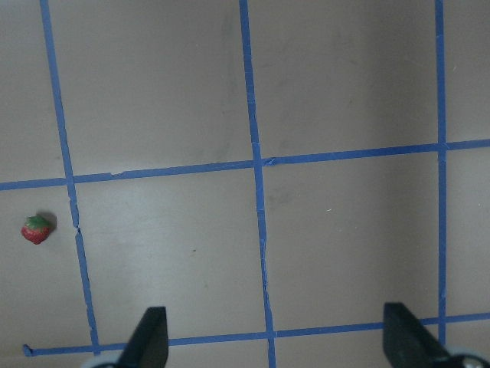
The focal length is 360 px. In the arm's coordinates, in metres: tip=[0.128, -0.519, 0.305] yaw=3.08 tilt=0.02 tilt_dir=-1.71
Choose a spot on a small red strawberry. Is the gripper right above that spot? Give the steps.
Small red strawberry: at (36, 229)
Spot straight below the gripper: (257, 210)
Offset right in the picture ≈ -0.277 m
Offset up in the picture ≈ -0.013 m
Picture right, in the arm's axes = (cos(yaw), sin(yaw)) = (cos(3.08), sin(3.08)) = (-0.998, 0.062)
Picture up, in the arm's axes = (-sin(yaw), cos(yaw)) = (-0.062, -0.998)
Move = offset right · picture right + offset up · picture up = -0.277 · (-0.998, 0.062) + (-0.013) · (-0.062, -0.998) = (0.277, -0.004) m
Goal = tip + move = (0.128, -0.519) + (0.277, -0.004) = (0.405, -0.523) m
Distance to move = √(0.277² + (-0.004)²) = 0.277 m
Lined up (within 0.02 m)? 0.277 ≥ 0.02, so no
